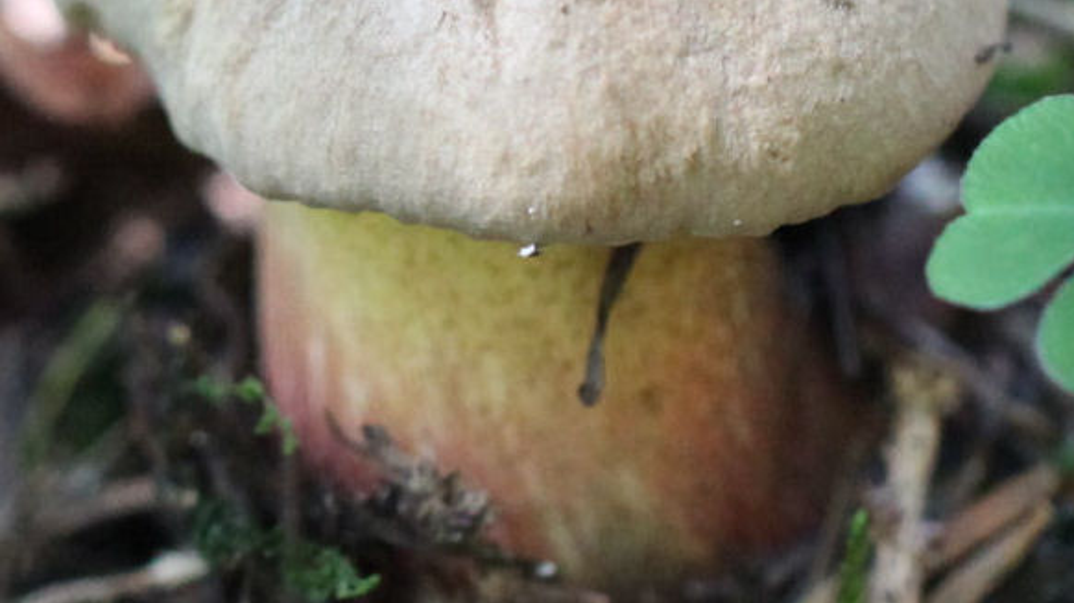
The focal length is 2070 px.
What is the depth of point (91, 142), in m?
0.236
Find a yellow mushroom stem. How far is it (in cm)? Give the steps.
Location: (519, 364)
Edge pixels: (264, 303), (835, 463)
Size in pixels = √((835 - 264)² + (463 - 303)²) = 593 px
Physical size ≈ 4.9 cm
Distance = focal length × physical size / size in pixels = 2070 × 4.9 / 593 = 17.1 cm
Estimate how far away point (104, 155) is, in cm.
23.7
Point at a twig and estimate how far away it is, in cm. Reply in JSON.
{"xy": [980, 574], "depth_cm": 18.0}
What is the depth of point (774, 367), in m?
0.180
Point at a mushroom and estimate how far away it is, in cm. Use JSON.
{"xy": [537, 35], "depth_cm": 14.3}
